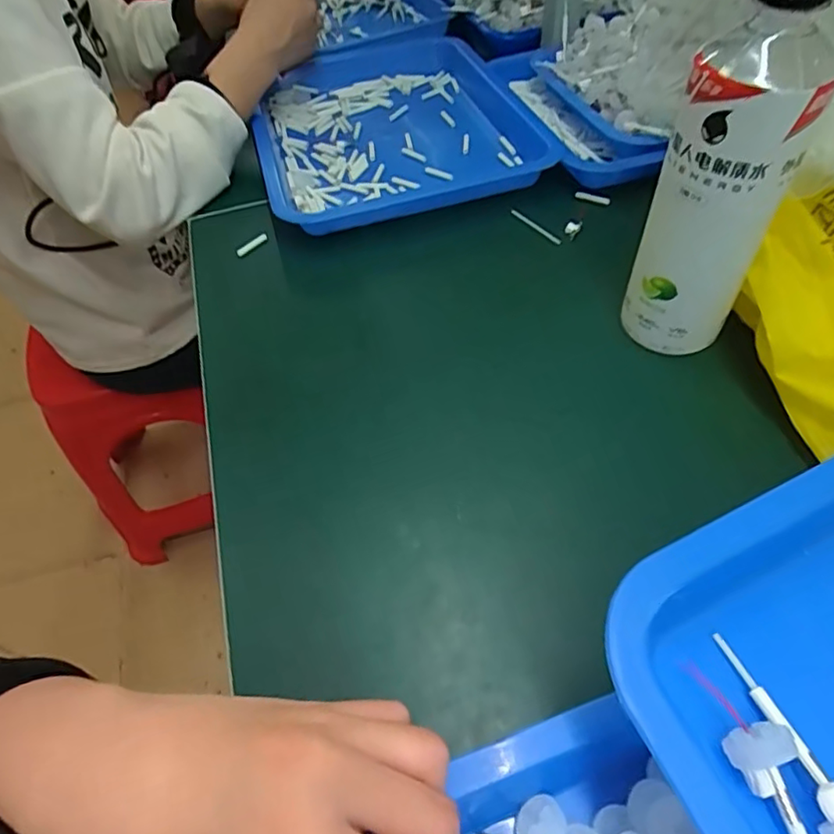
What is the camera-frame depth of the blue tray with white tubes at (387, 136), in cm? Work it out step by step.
Edges: (270, 207), (553, 143)
Real span across the view: about 30.4 cm
Span in pixels = sqrt((553 - 270)^2 + (207 - 143)^2) = 290 px
Focal length: about 580 px
Distance = focal length * real span / span in pixels = 580 * 30.4 / 290 = 60.8 cm
